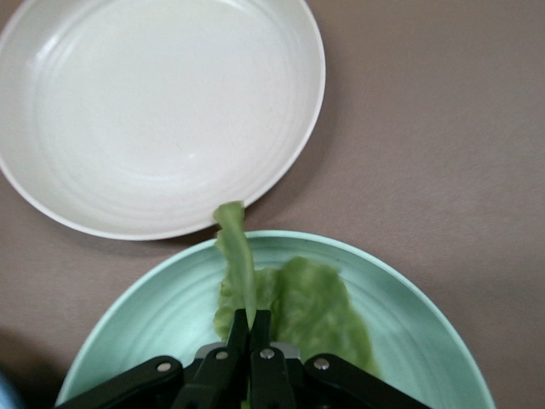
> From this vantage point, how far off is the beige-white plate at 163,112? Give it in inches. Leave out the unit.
8.3
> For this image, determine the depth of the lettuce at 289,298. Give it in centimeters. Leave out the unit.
16.0
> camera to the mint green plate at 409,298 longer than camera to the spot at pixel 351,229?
no
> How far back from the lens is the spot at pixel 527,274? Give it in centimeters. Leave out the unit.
18.2
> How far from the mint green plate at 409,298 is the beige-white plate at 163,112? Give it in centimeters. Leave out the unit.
18.0
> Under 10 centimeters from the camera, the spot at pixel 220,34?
no
